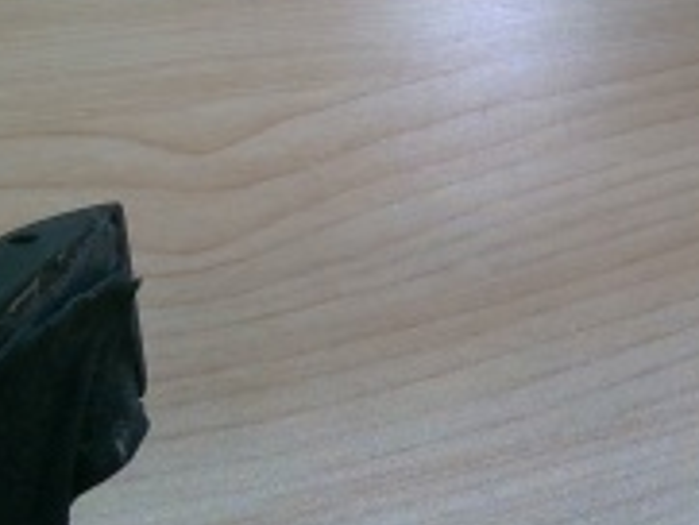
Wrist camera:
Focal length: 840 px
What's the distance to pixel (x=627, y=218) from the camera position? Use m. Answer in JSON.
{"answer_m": 0.151}
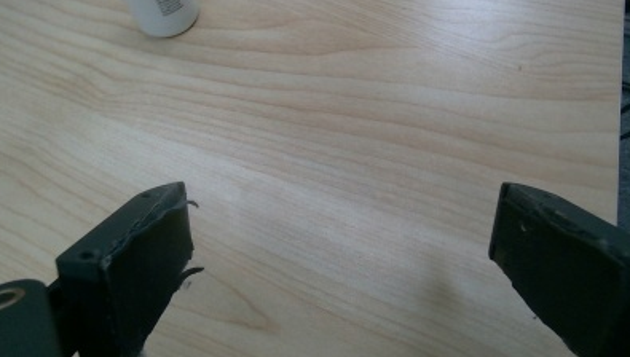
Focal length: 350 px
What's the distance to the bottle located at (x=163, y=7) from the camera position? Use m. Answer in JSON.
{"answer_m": 0.151}
